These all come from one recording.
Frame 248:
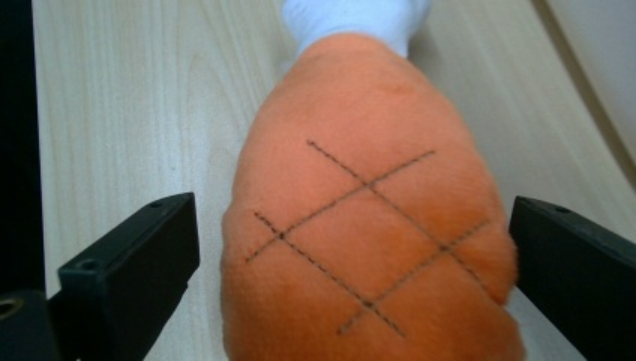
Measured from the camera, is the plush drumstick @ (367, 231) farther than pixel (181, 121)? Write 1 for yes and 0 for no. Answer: 0
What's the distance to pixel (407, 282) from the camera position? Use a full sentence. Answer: In this image, the depth of pixel (407, 282) is roughly 68 mm.
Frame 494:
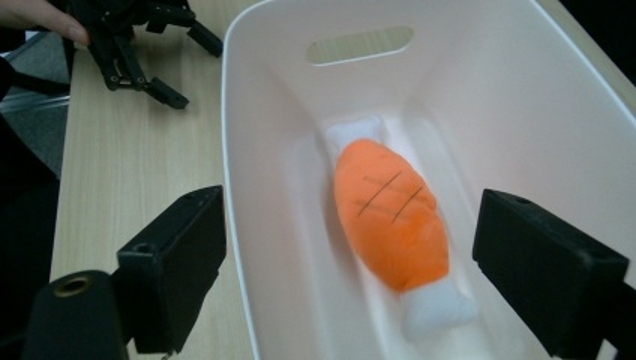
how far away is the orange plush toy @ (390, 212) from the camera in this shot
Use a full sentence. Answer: The distance from the camera to the orange plush toy @ (390, 212) comes out to 234 mm.
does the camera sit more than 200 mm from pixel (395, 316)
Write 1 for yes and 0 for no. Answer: 1
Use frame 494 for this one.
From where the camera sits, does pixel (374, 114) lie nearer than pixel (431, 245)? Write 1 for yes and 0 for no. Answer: 0
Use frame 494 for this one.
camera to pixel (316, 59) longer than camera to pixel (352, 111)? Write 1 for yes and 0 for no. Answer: 1
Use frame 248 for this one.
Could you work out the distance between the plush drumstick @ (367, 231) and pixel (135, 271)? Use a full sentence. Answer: distance from the plush drumstick @ (367, 231) to pixel (135, 271) is roughly 47 mm
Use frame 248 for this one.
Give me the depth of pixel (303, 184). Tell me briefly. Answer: Measured from the camera, pixel (303, 184) is 77 mm away.
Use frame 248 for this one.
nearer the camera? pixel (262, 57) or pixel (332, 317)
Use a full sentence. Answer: Weighing pixel (262, 57) against pixel (332, 317) for camera distance, the nearer is pixel (332, 317).
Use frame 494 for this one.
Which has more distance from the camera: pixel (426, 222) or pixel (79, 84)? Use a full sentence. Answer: Between pixel (79, 84) and pixel (426, 222), the greater distance from the camera belongs to pixel (79, 84).
